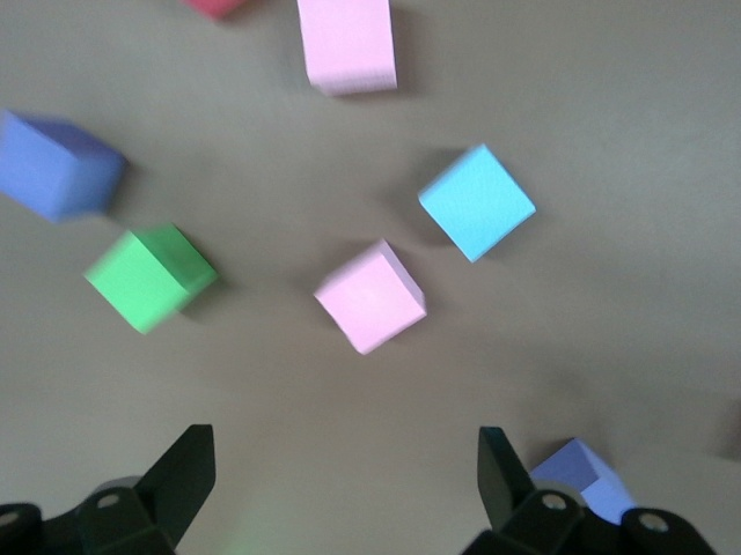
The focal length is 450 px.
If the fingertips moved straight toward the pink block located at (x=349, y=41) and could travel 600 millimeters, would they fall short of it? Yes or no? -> no
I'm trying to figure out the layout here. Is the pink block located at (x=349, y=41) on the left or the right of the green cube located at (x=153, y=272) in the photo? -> right
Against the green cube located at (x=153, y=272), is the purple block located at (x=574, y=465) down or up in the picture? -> down
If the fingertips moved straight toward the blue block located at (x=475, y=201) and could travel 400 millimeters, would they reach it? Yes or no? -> yes
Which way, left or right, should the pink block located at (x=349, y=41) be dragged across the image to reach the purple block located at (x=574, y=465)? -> right
